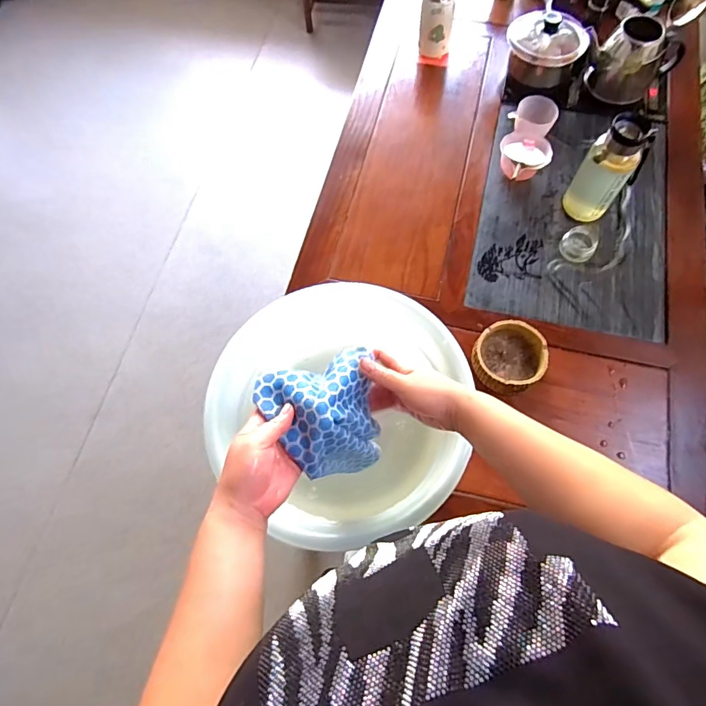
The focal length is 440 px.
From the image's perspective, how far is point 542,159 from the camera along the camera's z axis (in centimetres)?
84.5

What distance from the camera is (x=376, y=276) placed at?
0.851m

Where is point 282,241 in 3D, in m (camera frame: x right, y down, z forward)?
(-0.269, -0.436, 1.721)

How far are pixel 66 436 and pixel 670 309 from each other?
1698 millimetres

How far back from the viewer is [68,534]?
1387 mm

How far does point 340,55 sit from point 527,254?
1.674m

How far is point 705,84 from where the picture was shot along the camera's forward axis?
139.7 centimetres

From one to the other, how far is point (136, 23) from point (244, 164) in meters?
1.019

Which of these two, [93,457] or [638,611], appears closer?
[638,611]

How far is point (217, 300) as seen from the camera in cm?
163.4

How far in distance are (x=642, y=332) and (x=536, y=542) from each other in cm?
66.1

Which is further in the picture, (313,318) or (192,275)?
(192,275)

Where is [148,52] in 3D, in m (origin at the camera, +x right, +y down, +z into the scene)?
(-0.950, -1.408, 2.102)

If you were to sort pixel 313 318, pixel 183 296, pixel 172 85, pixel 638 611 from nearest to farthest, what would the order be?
pixel 638 611, pixel 313 318, pixel 183 296, pixel 172 85

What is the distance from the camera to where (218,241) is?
1.740m

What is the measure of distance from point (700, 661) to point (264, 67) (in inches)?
96.15

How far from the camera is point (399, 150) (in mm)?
948

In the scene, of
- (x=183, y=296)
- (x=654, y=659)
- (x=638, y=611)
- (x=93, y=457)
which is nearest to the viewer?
(x=654, y=659)

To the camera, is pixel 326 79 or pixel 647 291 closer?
pixel 647 291

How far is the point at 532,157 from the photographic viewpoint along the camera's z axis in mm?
844

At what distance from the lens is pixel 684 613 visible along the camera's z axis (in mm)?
216

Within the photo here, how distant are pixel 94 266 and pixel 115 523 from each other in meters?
0.940

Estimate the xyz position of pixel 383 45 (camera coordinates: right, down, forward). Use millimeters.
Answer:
(76, -748, 1061)
